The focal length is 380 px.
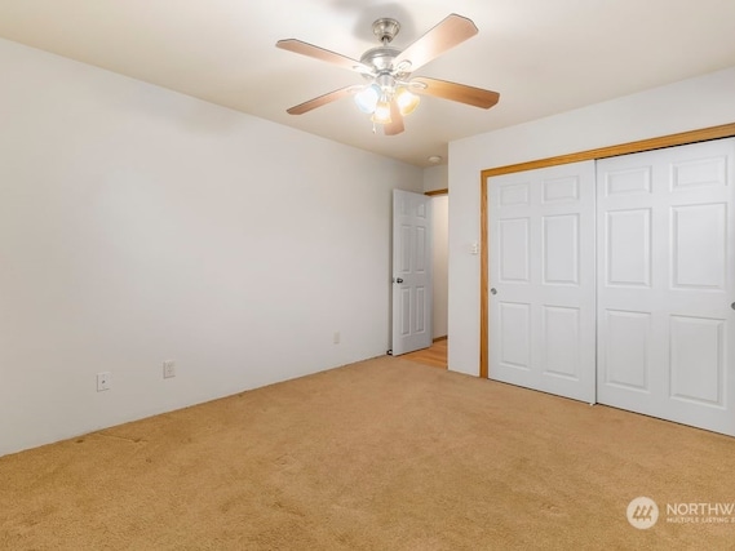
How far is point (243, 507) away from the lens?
1771 mm

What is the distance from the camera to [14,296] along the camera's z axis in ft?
7.37

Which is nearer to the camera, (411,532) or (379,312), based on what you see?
(411,532)

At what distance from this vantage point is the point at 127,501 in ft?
5.95

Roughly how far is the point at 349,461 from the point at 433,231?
11.9 ft

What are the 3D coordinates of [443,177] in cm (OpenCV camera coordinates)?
(99, -128, 490)

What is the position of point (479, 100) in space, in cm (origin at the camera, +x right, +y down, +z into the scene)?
(59, -93, 199)

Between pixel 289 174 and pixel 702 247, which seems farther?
pixel 289 174

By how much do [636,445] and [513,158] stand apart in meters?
2.45

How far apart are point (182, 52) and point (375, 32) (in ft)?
3.97

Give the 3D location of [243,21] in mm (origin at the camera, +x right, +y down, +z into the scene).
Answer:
(-651, -1338, 1989)

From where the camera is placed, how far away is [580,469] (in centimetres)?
208

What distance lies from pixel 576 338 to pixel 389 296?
2.12 meters

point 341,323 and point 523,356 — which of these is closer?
point 523,356

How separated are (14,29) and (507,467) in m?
3.66

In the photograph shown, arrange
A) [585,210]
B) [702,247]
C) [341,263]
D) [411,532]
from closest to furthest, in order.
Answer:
[411,532], [702,247], [585,210], [341,263]

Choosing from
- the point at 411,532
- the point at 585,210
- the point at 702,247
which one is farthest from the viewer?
the point at 585,210

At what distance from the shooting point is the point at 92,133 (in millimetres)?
2497

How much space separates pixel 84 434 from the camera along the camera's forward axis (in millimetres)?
2478

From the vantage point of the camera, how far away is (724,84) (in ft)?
8.04

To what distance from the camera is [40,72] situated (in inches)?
90.9

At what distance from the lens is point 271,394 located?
3251 mm

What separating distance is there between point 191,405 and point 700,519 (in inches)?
125
